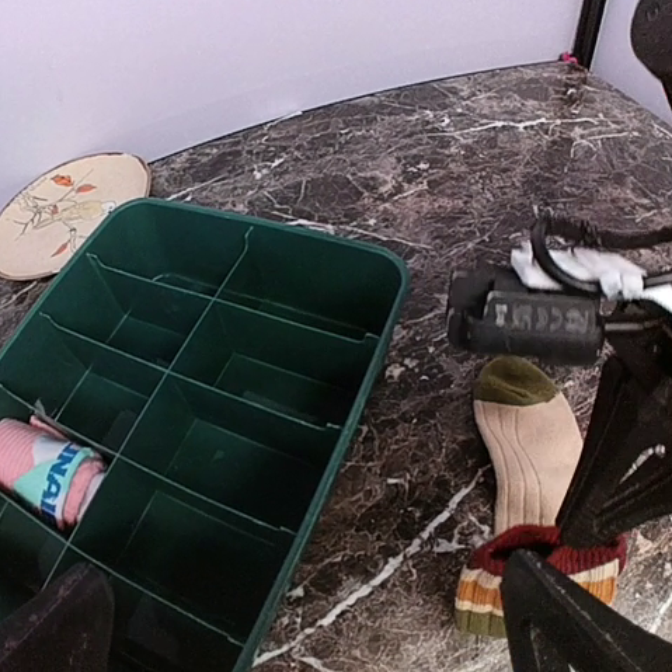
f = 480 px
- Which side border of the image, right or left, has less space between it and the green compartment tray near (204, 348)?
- Left.
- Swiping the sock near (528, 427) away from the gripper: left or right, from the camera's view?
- Right.
